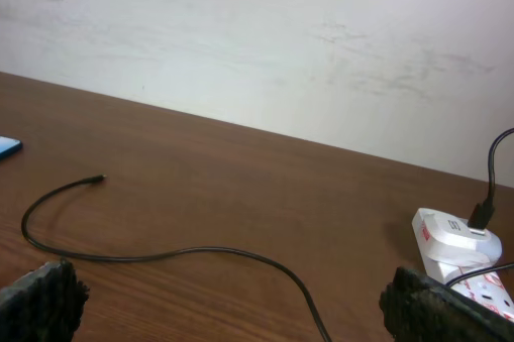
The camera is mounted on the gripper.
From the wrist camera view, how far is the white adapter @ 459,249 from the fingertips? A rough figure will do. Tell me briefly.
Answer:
Looks like 32 centimeters.
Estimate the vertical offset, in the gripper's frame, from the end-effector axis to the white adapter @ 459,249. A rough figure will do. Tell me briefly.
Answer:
It's 14 centimeters down.
